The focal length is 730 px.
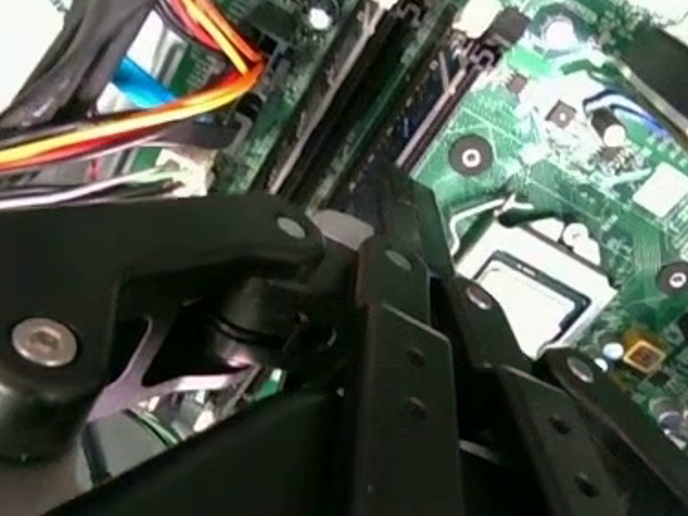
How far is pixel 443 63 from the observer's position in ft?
0.571

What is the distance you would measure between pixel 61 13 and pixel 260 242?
75 mm

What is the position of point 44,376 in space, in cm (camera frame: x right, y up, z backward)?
(-2.9, -1.2, -7.0)

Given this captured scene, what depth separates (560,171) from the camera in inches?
7.93

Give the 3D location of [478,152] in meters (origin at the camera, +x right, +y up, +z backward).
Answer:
(0.037, 0.029, -0.199)

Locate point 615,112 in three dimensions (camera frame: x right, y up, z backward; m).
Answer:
(0.071, 0.038, -0.191)

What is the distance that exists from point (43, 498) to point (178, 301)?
3.6 centimetres

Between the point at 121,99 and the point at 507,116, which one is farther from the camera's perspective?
the point at 507,116

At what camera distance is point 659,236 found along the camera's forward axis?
210 mm

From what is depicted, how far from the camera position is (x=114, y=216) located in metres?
0.099

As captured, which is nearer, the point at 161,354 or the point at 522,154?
the point at 161,354

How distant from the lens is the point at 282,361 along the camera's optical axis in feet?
0.374

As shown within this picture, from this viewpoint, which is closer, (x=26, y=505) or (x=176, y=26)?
(x=26, y=505)

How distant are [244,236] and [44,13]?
7.5 centimetres

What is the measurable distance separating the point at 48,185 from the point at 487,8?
0.105 metres

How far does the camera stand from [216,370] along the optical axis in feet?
0.368

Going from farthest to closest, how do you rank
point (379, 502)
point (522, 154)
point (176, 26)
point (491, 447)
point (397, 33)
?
1. point (522, 154)
2. point (397, 33)
3. point (176, 26)
4. point (491, 447)
5. point (379, 502)

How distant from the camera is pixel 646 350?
225 mm

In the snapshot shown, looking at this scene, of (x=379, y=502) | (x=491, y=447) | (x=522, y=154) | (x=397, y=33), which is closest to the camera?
(x=379, y=502)

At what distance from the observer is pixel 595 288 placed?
0.214m

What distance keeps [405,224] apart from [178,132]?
0.053 meters

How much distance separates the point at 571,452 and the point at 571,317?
0.135 m

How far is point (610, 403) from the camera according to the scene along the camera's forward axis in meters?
0.118
